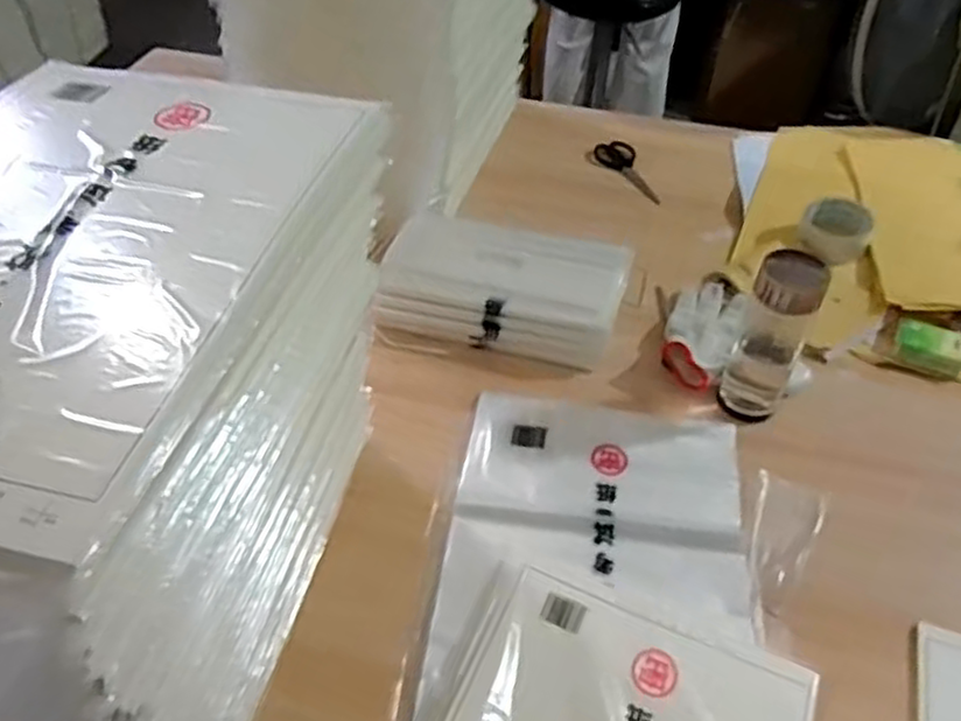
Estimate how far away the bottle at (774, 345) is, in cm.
80.6
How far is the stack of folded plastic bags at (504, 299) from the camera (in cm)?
92.7
